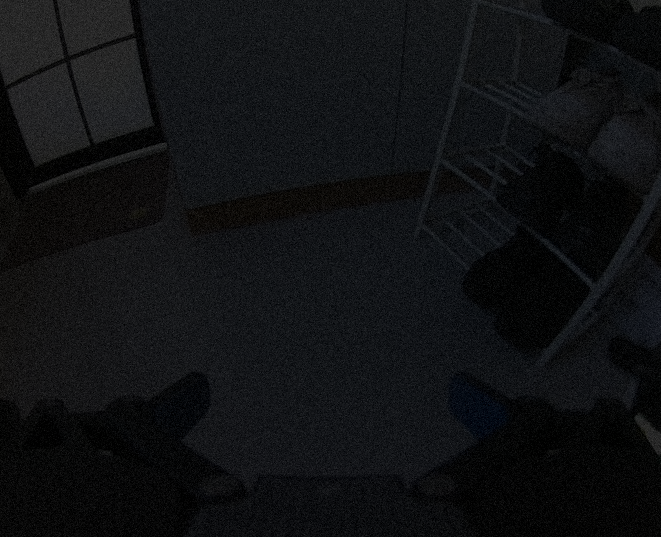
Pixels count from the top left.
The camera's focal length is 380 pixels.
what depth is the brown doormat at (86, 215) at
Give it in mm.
approximately 843mm

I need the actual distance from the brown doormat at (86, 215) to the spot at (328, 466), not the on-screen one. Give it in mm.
approximately 866mm

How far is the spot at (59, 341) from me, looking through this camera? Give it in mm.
approximately 583mm

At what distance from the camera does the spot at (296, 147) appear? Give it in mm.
approximately 692mm

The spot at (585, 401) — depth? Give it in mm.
approximately 509mm

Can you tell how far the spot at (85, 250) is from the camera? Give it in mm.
approximately 757mm

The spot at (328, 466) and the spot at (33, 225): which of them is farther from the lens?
the spot at (33, 225)

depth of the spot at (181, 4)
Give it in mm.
approximately 440mm

